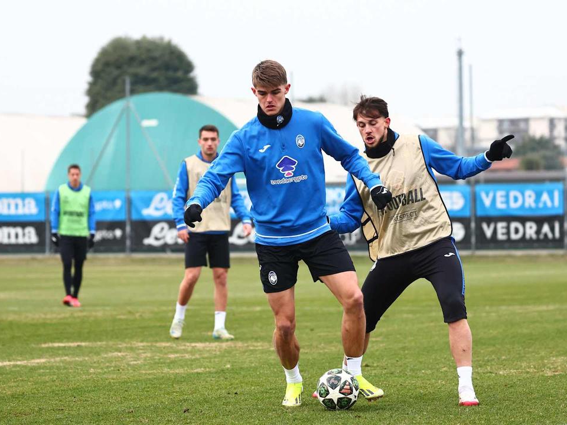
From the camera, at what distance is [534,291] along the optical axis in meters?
17.4

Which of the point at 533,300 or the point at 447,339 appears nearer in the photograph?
the point at 447,339

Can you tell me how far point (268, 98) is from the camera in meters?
6.59

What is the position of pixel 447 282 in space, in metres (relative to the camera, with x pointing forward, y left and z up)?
(6.85, -1.15, -0.49)

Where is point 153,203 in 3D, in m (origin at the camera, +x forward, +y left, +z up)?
(31.67, 4.19, 0.28)

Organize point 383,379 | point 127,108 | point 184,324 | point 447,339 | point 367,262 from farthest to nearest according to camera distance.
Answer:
point 127,108, point 367,262, point 184,324, point 447,339, point 383,379

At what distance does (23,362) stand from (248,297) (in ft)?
27.9

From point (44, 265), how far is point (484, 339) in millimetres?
21969

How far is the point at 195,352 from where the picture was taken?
10210 millimetres

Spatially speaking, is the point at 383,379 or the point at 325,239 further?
the point at 383,379

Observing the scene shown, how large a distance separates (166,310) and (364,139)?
9.00 m

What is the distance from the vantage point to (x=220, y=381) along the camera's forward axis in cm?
807

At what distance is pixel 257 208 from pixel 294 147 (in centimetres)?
51

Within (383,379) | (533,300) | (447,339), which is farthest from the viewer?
(533,300)

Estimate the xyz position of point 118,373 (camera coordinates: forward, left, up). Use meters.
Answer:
(8.60, 1.45, -1.42)

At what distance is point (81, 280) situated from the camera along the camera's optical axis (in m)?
16.1

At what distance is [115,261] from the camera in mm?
31337

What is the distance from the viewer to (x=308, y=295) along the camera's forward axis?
712 inches

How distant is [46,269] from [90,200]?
12182 millimetres

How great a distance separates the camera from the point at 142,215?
31.8 m

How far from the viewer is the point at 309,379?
8.12 m

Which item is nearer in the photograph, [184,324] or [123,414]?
[123,414]

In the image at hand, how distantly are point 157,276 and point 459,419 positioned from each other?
18.9m
